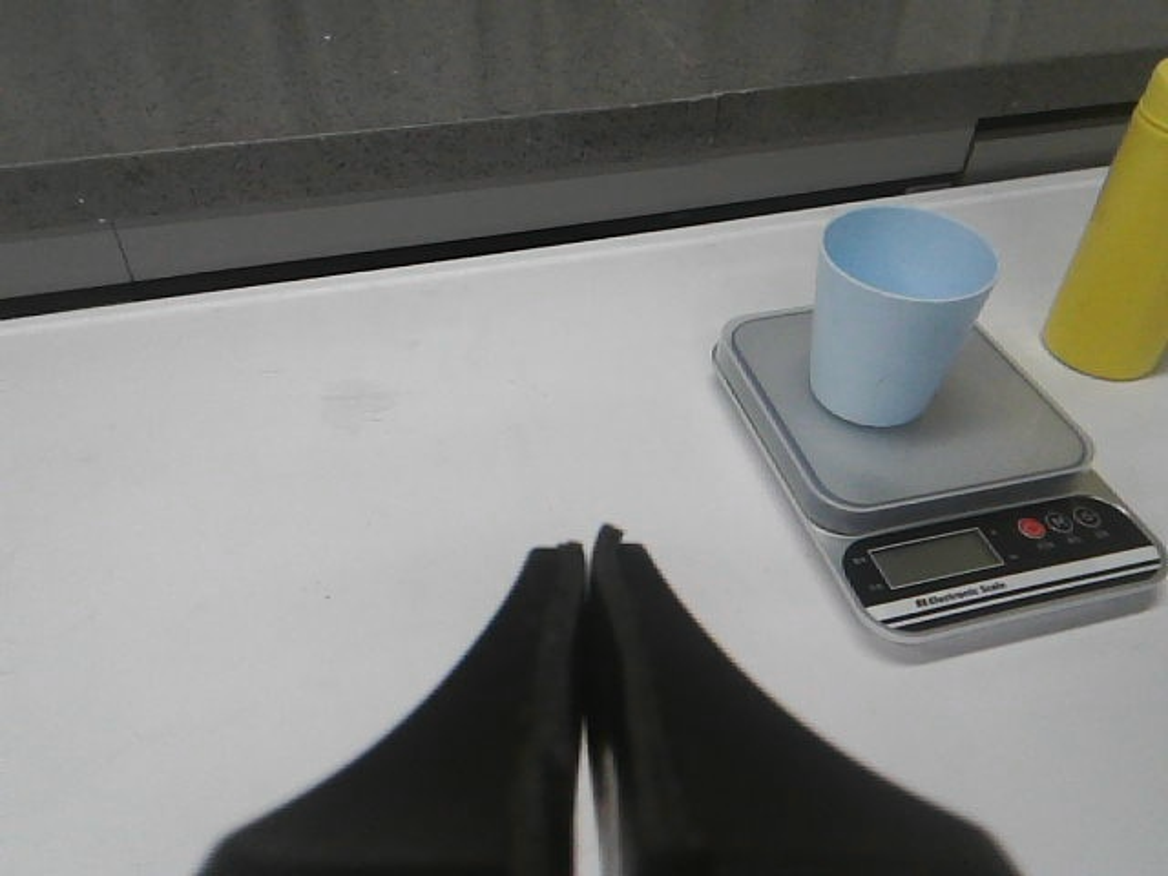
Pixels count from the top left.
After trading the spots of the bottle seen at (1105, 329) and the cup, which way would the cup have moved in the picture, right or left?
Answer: right
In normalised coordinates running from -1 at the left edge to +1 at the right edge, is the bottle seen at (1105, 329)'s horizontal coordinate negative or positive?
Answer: positive
